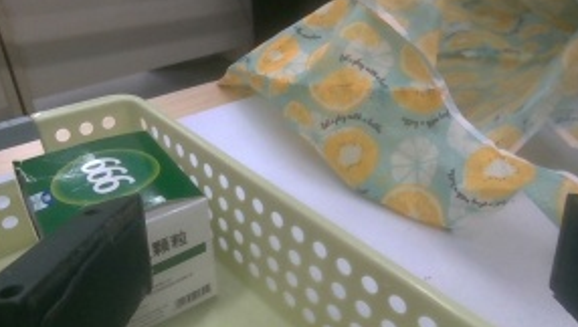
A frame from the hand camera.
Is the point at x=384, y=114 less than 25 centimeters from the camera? no
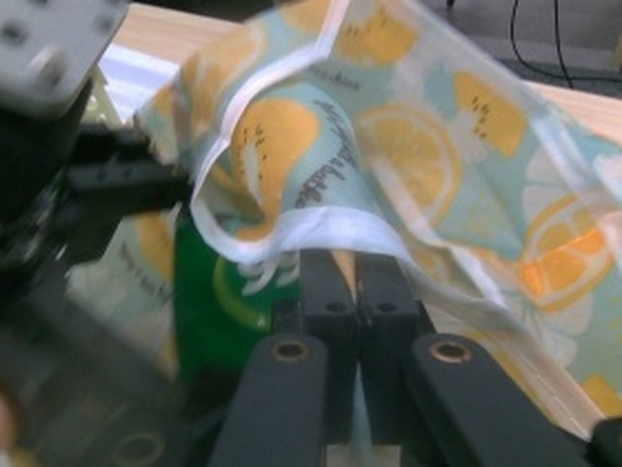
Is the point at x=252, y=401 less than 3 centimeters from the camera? no
